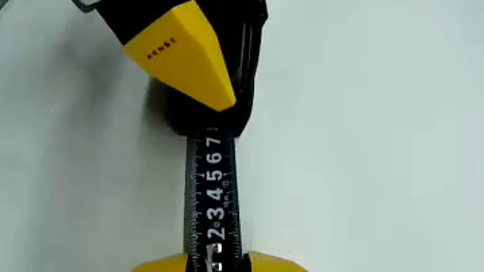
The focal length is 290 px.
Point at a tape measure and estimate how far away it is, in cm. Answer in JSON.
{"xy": [212, 228], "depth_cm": 12.0}
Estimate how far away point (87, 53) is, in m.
0.204
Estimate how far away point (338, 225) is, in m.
0.138
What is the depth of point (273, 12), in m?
0.240
